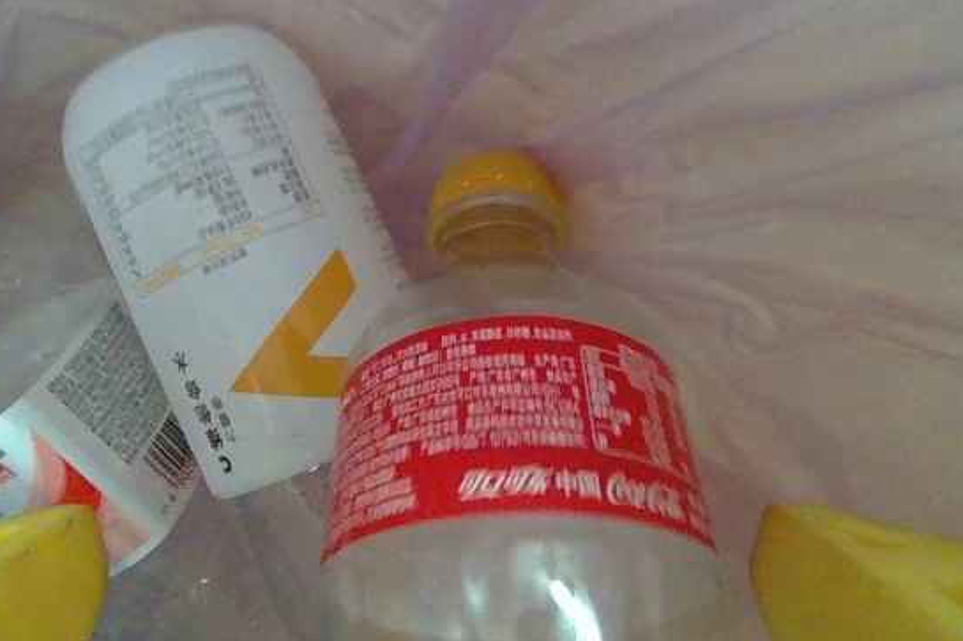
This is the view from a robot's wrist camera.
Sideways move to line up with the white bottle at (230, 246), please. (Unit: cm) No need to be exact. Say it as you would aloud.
Left by four centimetres
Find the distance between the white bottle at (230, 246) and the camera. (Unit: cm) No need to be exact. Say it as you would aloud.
Fifteen centimetres
